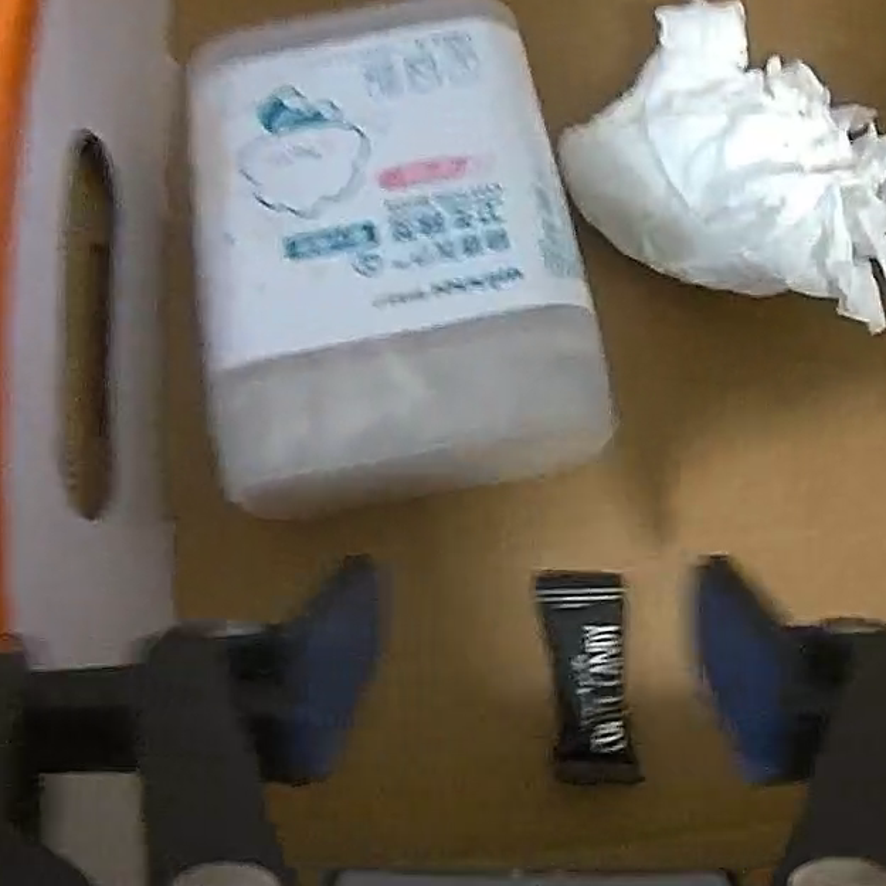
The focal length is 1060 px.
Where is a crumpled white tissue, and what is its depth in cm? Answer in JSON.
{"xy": [744, 180], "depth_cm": 18.2}
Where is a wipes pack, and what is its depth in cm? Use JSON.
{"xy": [383, 251], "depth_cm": 16.7}
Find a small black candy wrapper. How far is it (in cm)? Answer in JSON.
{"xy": [591, 698], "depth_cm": 18.5}
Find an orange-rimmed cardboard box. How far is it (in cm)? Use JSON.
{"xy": [7, 166], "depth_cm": 14.3}
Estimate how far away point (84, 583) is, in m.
0.154
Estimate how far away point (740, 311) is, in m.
0.208
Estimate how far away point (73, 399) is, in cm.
16.1
